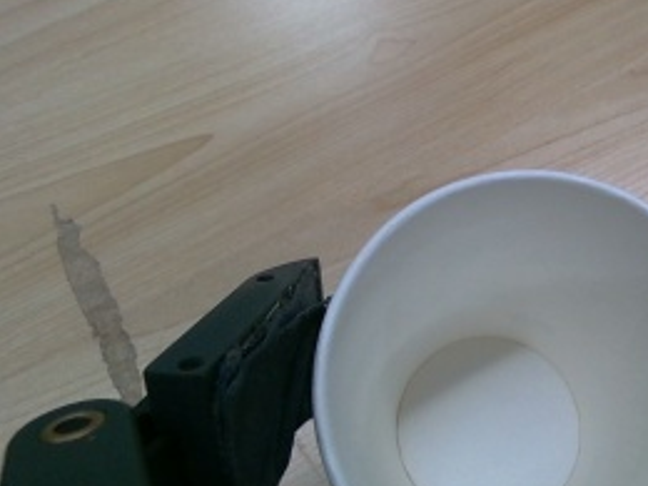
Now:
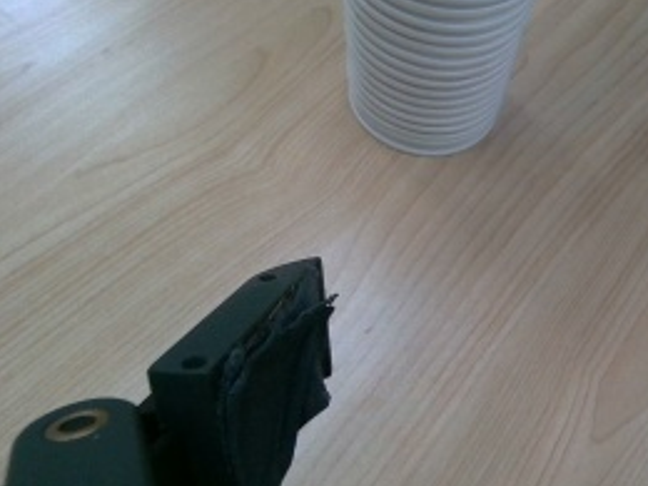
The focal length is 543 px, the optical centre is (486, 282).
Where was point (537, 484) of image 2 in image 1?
out of view
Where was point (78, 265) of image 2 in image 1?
[635, 158]
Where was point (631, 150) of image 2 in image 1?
out of view
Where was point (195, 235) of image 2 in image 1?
out of view
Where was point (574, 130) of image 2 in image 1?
out of view
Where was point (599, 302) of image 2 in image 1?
out of view
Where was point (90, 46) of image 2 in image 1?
out of view
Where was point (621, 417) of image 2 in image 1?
out of view
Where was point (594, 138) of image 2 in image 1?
out of view
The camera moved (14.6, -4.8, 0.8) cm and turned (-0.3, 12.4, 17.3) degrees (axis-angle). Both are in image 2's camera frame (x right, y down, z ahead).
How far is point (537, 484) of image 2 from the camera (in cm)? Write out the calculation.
In image 1: out of view, so can't triangulate
Estimated depth ≈ 19.5 cm
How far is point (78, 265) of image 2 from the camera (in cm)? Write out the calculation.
In image 1: (635, 158)
Lens distortion: small
Corrected for the turn = (635, 158) rotated by (0.3, -12.4, -17.3) degrees = (473, 138)
Shift in x = 473 − 78 = 395 px
Pixels from centre = 473 − 486 = -13 px
Depth = (focal length × move right − pixels from centre × move ahead) / shift = (543 × 14.6 − (-13) × 0.8) / 395 = (7927.8 − (-10.4)) / 395 = 7938.2 / 395 = 20.1 cm
